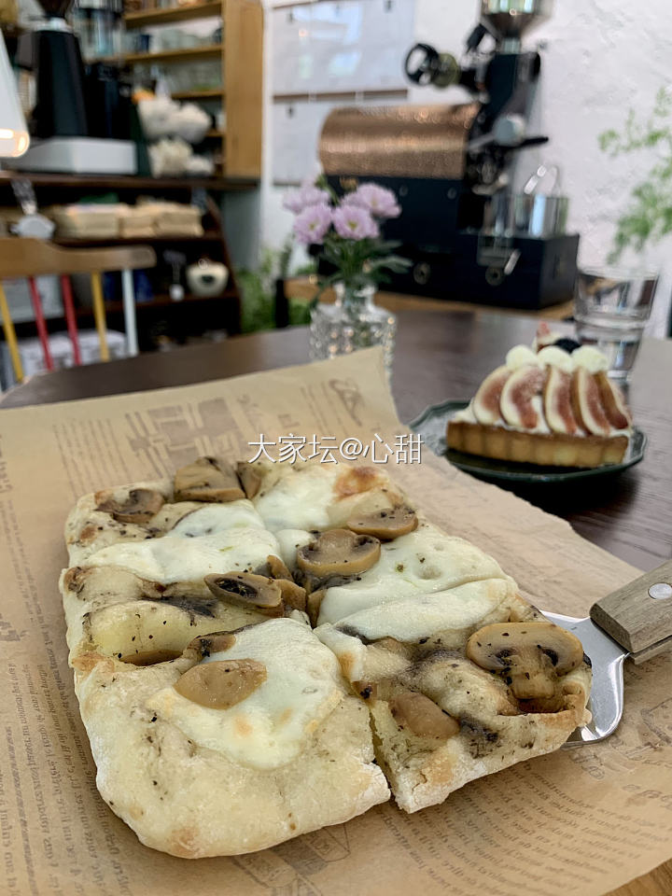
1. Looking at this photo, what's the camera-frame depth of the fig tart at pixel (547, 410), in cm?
70.7 cm.
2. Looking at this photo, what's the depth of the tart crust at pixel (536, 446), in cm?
69.5 cm.
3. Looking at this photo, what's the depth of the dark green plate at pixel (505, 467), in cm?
69.3 cm.
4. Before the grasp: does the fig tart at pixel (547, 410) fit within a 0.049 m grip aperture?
No.
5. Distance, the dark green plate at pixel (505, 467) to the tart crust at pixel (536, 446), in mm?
24 mm.
